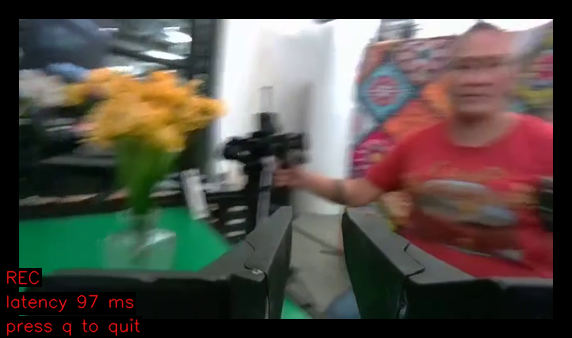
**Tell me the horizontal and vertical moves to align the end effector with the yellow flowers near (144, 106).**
left 0.151 m, up 0.026 m

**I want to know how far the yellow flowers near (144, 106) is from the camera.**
0.261 m

